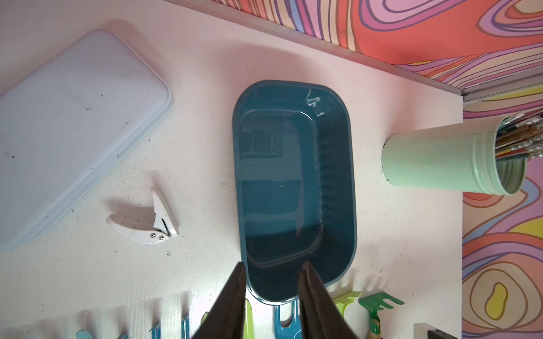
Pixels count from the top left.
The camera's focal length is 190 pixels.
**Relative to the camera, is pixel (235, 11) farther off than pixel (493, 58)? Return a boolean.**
false

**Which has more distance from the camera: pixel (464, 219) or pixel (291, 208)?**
pixel (464, 219)

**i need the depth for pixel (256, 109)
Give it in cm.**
27.5 cm

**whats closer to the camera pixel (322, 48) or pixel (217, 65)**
pixel (217, 65)

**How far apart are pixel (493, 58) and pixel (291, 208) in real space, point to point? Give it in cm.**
53.5 cm

